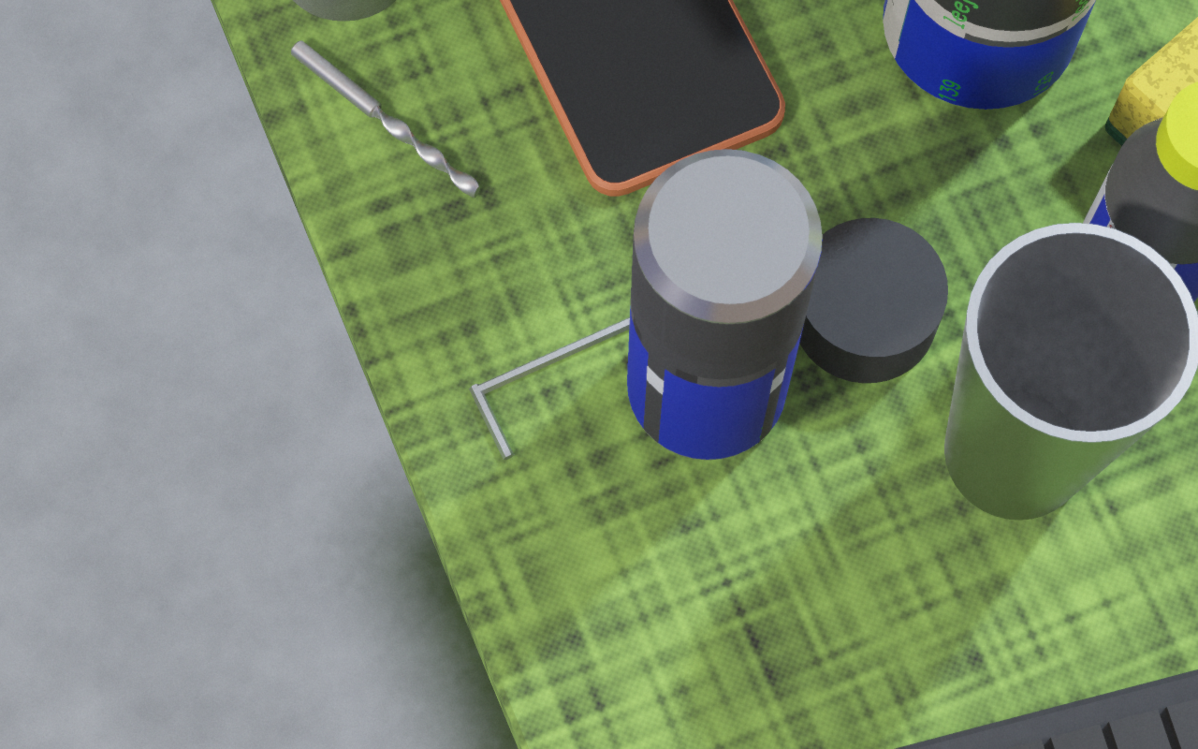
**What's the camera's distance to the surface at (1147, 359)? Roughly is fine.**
69 centimetres

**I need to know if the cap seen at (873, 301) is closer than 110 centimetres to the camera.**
Yes

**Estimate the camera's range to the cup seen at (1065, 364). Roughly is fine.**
74 centimetres

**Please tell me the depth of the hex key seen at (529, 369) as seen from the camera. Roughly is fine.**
77 centimetres

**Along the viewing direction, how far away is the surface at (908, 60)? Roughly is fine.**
80 centimetres

